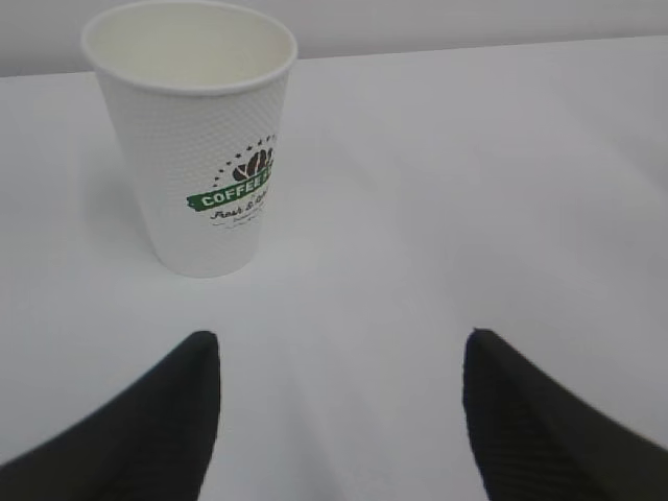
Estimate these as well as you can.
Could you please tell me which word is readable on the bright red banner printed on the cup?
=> The banner is green; it reads "COFFEE".
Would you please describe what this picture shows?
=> A white disposable coffee cup with a green and black printed logo stands on a plain pale surface, with two dark gripper fingers in the foreground.
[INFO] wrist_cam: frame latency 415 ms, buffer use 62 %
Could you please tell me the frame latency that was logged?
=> The logged frame latency was 415 ms.
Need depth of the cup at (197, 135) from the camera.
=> 195 mm.
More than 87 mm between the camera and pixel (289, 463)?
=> Yep.
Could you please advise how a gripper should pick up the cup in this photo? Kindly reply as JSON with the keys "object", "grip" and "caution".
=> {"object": "cup", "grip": "Close the fingers gently on opposite sides of the cup and keep it upright.", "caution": "Avoid squeezing hard, as the thin wall could crumple, and the cup may hold something that isn't visible."}
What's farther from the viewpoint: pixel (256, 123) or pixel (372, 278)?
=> Pixel (372, 278).
